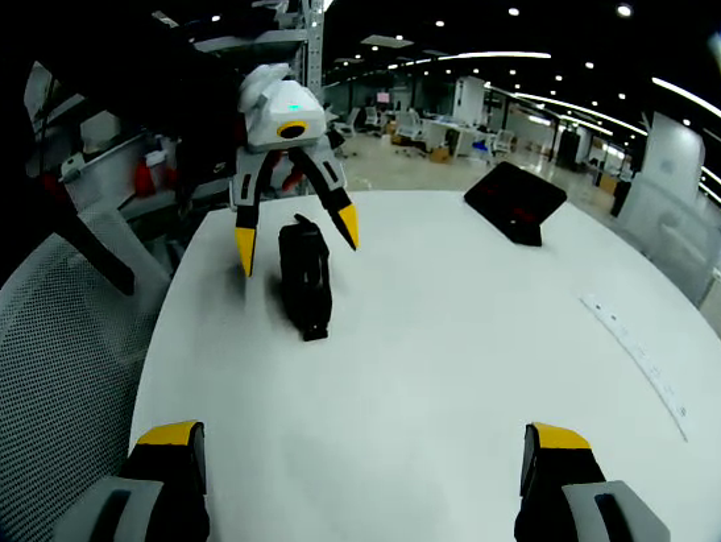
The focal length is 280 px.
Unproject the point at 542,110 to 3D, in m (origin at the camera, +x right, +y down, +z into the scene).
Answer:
(3.838, -3.521, 4.300)

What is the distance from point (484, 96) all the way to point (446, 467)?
660.9cm

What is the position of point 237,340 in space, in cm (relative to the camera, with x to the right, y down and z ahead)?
(-12.1, 6.8, 25.1)

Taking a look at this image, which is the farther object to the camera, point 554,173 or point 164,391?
point 554,173

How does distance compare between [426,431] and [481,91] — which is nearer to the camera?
[426,431]

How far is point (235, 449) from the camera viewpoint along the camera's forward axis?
162 millimetres

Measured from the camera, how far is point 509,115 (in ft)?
15.46

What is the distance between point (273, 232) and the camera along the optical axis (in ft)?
1.46

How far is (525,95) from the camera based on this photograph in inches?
173.24

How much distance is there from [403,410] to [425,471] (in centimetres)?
5.4

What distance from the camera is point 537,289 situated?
0.34 m

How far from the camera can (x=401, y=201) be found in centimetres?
56.4

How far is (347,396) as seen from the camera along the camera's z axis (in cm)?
20.9

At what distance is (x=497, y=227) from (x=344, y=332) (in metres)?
0.39

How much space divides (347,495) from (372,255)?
0.978 feet

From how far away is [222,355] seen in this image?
0.771ft

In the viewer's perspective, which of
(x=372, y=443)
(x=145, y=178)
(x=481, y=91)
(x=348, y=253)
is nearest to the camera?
(x=372, y=443)
